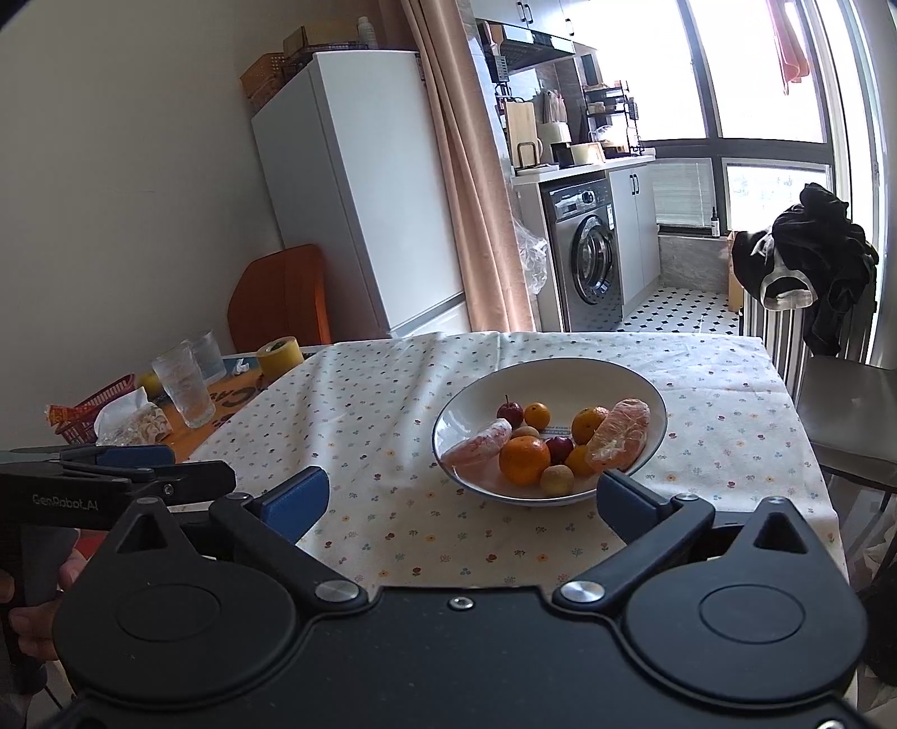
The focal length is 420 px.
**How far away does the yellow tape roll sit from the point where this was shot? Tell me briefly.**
Around 67.6cm.

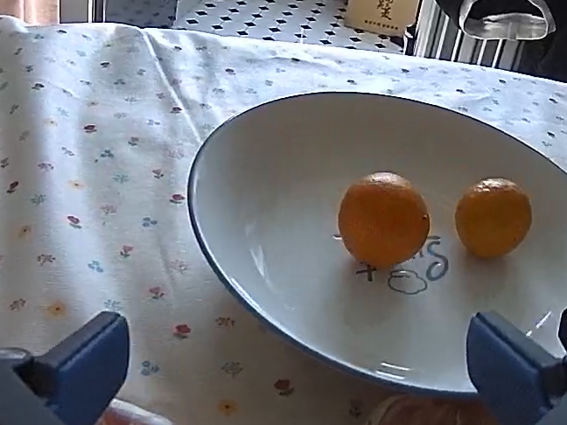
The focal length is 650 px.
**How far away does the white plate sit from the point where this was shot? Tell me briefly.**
Around 32.6cm.

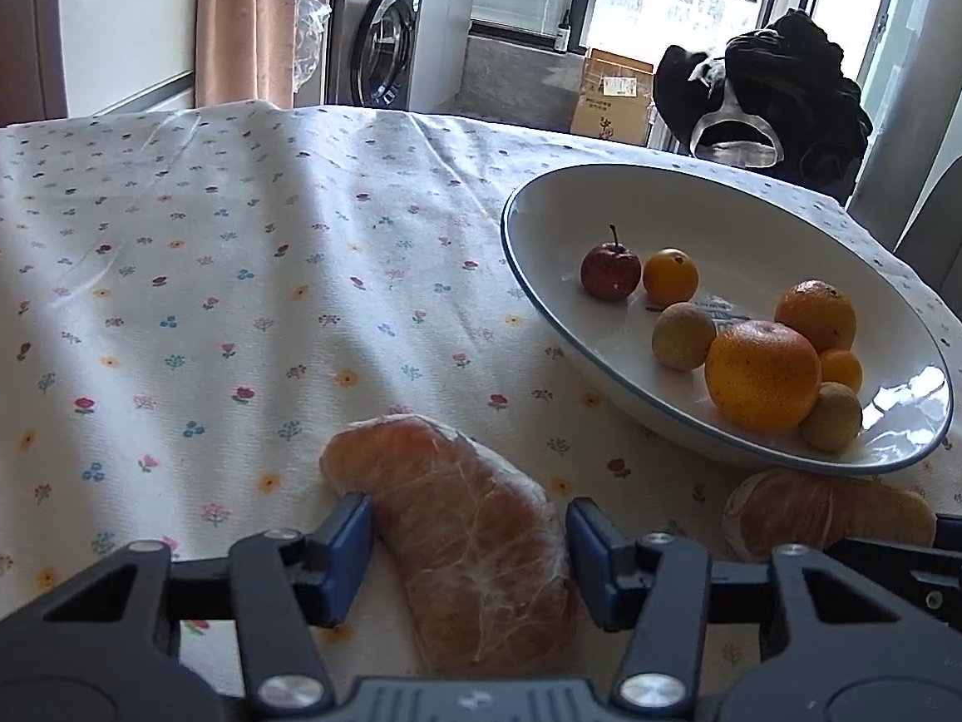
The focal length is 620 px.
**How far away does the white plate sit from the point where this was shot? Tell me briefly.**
Around 30.3cm.

